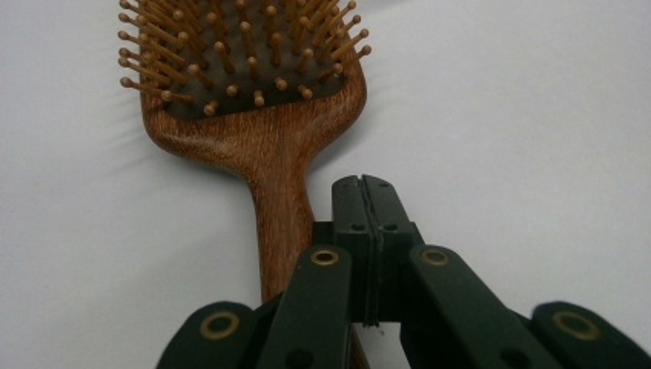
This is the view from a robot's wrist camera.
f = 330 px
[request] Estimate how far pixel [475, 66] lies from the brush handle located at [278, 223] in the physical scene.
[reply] About 0.125 meters
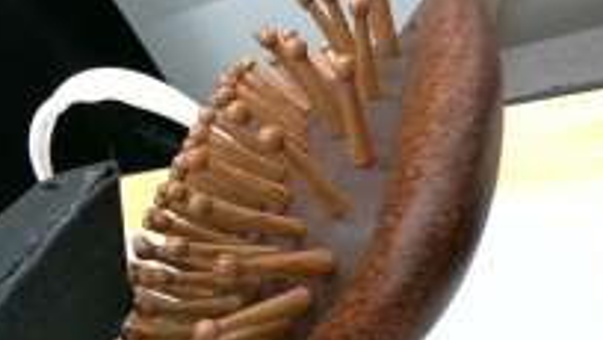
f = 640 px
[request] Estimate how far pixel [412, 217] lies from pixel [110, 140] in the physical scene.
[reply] About 1.559 meters
